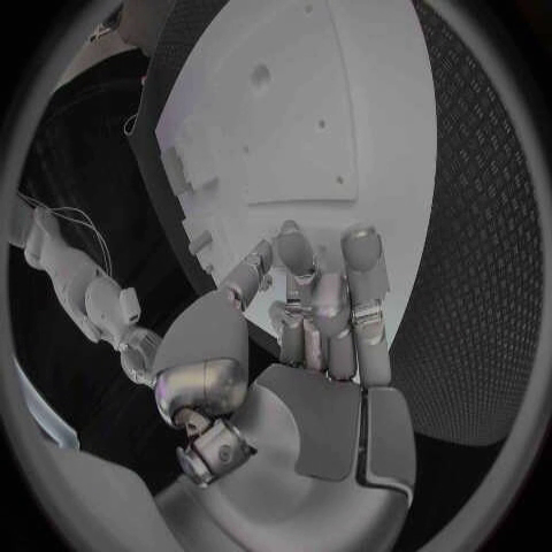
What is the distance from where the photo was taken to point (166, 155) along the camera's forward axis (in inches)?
5.97

